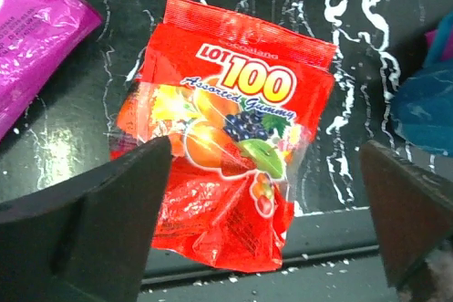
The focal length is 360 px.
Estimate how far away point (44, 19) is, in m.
0.210
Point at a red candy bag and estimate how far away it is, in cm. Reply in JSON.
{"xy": [235, 87], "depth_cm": 23.4}
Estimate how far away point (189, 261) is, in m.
0.281
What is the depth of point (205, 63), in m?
0.235
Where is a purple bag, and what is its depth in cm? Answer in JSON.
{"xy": [31, 20], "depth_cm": 20.9}
